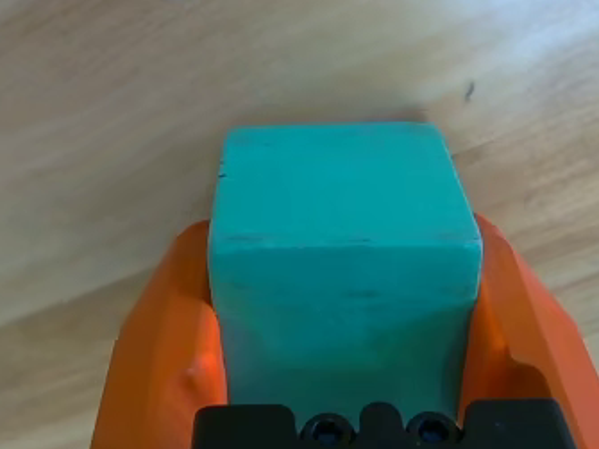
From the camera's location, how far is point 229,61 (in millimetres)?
133

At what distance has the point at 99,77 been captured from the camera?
0.135 metres

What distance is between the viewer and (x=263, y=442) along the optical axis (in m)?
0.075

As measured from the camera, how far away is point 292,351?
4.48 inches

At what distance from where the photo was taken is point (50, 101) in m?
0.138

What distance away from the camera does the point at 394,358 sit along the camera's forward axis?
0.377 ft

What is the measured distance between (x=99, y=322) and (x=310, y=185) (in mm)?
84

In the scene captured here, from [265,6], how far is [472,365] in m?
0.072

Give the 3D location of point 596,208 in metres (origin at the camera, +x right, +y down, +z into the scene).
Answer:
(0.064, -0.004, 0.151)

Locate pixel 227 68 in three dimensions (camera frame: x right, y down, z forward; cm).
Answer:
(-1.4, -3.0, 13.4)

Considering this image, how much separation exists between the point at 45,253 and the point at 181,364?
2.97 inches

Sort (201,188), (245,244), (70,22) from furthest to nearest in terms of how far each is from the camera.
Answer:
(201,188) > (70,22) > (245,244)

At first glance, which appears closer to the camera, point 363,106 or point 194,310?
point 194,310

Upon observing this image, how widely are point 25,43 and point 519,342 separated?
0.335 feet

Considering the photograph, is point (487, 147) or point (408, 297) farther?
point (487, 147)

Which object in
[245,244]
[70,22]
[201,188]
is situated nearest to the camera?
[245,244]

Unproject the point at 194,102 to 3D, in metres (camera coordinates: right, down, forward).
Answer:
(-0.021, -0.024, 0.138)

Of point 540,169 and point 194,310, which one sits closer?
point 194,310

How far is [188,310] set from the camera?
108 mm

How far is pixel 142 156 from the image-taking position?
5.71 inches

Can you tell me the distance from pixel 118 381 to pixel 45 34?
0.227 ft

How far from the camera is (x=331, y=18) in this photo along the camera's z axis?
0.128 m

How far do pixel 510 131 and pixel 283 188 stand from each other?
0.179 feet
